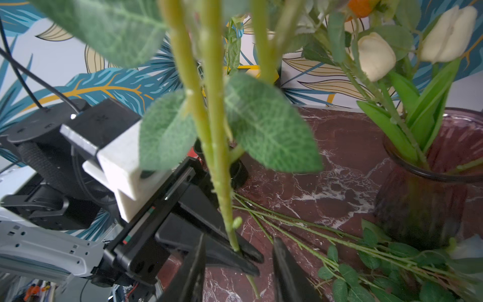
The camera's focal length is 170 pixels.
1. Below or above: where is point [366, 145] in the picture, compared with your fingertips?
above
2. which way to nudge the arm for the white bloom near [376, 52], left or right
right
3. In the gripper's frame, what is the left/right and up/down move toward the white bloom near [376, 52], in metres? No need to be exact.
right 0.14 / up 0.09
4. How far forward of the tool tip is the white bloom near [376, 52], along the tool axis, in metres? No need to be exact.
0.13
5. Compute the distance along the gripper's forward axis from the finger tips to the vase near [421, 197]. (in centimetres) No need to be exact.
11
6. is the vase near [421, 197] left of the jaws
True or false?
false
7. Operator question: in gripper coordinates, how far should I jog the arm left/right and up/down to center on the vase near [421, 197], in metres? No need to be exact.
right 0.24 / down 0.07
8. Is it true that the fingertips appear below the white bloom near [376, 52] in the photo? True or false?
true
